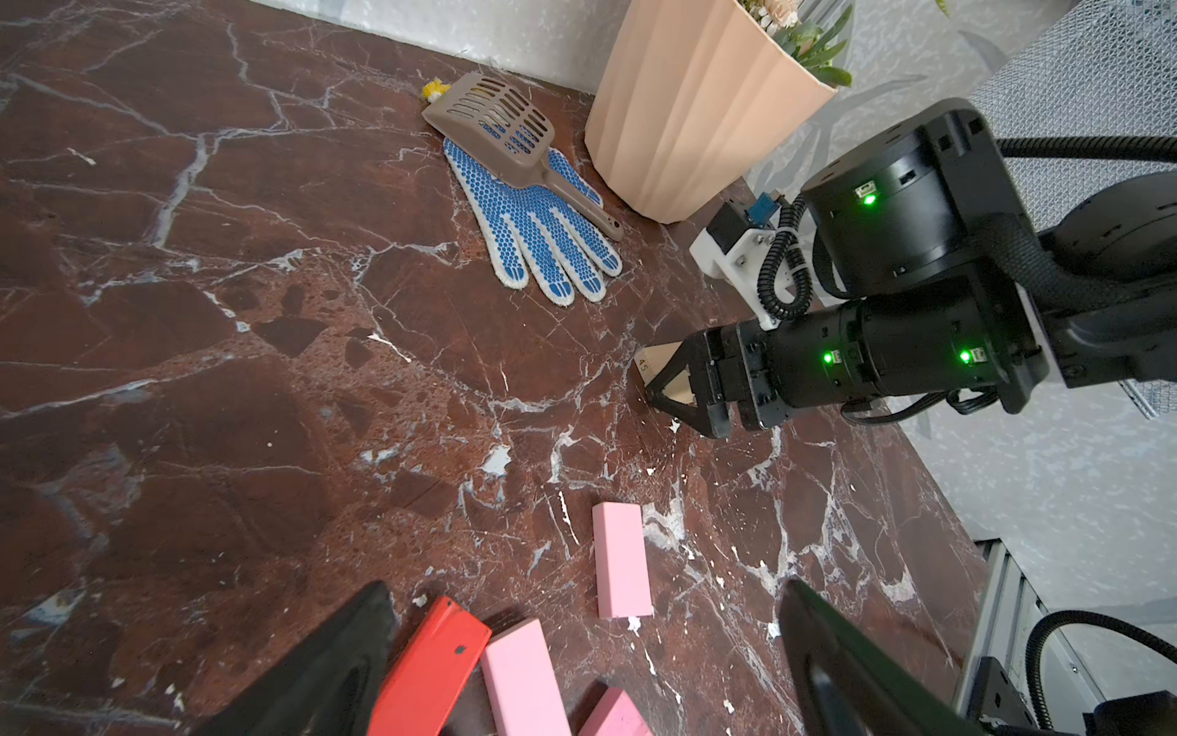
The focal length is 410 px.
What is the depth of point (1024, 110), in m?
0.442
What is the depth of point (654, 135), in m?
0.383
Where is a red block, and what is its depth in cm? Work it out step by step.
Position in the image: (433, 669)
Edges: (396, 660), (459, 694)
Apparent size = sqrt((459 - 396)**2 + (694 - 660)**2) = 72 px
Physical size ~ 3.1 cm
Depth = focal length * physical size / apparent size = 410 * 3.1 / 72 = 17.7 cm
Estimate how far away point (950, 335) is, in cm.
19.3
